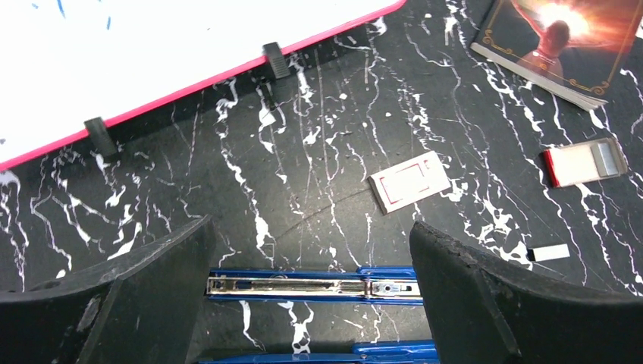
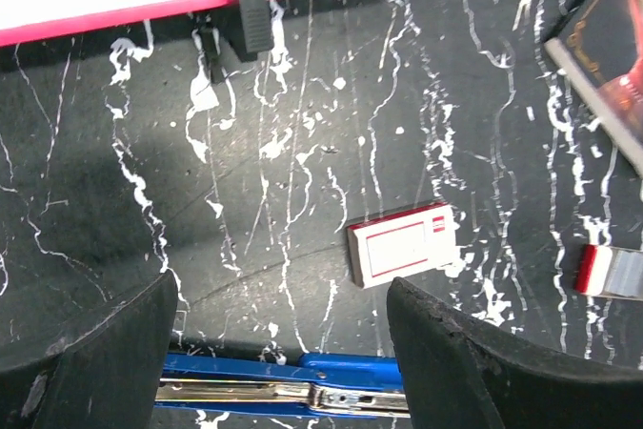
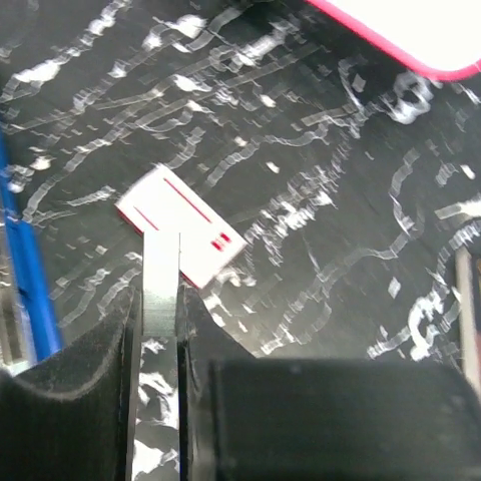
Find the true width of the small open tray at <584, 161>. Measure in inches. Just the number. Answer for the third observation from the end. 1.6
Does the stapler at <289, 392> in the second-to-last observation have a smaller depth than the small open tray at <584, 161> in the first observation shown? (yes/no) Yes
